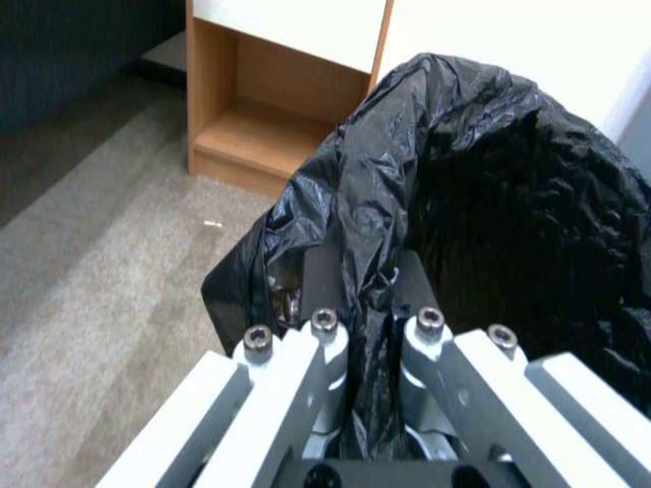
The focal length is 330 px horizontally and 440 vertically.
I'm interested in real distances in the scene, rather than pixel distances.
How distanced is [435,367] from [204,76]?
79.5cm

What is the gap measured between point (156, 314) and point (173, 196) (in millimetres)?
267

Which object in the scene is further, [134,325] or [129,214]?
[129,214]

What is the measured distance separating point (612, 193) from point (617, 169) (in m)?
0.010

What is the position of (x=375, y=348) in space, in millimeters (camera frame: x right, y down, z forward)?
(15, 23, 95)

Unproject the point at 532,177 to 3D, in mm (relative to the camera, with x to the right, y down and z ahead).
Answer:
(114, -27, 180)

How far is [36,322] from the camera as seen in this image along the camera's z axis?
1.605 feet

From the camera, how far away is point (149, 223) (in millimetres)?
672

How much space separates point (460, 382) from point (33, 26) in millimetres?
598

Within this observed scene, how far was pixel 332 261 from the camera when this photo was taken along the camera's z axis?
0.371ft

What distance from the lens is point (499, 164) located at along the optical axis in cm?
17.3

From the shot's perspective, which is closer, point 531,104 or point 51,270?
point 531,104

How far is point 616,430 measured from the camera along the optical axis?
6.3 centimetres

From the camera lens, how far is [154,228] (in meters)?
0.663

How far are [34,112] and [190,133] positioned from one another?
312 mm

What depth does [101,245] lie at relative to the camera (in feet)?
1.997

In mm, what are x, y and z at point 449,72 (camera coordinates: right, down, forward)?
(57, -58, 149)

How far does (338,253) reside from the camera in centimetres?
11.5

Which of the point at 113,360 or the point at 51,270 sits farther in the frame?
the point at 51,270

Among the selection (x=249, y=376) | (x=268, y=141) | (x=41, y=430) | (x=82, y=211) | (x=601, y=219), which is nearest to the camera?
(x=249, y=376)

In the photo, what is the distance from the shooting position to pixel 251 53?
0.956 metres

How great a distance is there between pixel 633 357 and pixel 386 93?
0.185m

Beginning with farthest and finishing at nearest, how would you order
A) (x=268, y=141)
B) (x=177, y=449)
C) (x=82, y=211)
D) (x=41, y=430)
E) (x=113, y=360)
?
(x=268, y=141) → (x=82, y=211) → (x=113, y=360) → (x=41, y=430) → (x=177, y=449)
